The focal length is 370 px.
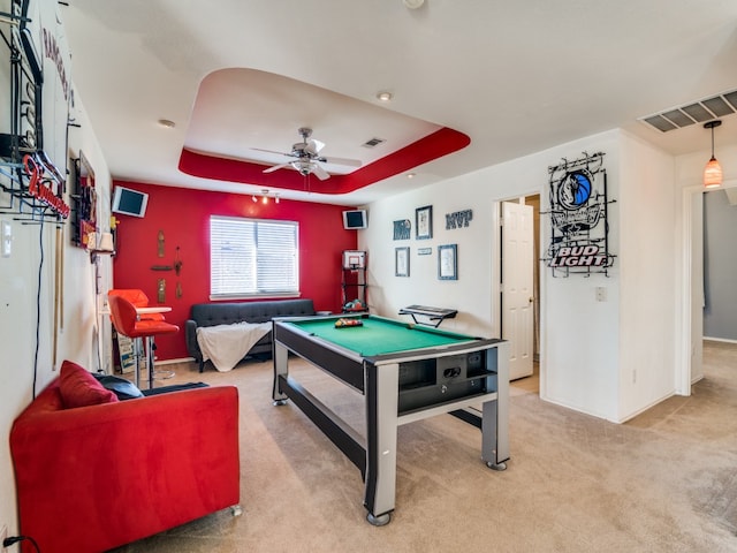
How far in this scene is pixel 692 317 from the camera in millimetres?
4211

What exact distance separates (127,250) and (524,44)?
5.27m

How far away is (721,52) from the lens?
208cm

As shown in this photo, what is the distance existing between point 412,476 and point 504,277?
2750 mm

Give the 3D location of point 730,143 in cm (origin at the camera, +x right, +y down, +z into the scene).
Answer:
(343, -126, 350)

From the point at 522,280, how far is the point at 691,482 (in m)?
2.61

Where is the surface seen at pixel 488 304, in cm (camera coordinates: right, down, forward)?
(142, 33, 435)

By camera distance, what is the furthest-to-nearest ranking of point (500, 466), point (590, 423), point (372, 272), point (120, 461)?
point (372, 272) → point (590, 423) → point (500, 466) → point (120, 461)

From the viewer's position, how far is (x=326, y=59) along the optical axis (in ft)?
7.16

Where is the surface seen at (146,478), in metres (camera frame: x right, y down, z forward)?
(-1.03, 0.94, 1.72)

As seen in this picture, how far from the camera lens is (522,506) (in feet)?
6.88

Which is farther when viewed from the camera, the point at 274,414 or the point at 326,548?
the point at 274,414

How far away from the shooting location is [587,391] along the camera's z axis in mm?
3459

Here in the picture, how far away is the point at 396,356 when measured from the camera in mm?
2104

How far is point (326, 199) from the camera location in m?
6.34

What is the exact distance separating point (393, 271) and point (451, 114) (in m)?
3.28

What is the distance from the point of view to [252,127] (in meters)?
3.76

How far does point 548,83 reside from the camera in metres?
2.46

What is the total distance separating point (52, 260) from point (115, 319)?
1629 millimetres

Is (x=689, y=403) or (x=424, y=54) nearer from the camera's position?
(x=424, y=54)

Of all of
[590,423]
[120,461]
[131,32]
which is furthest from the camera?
[590,423]

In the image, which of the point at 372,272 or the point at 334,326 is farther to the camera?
the point at 372,272

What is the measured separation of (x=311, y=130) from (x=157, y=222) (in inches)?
116
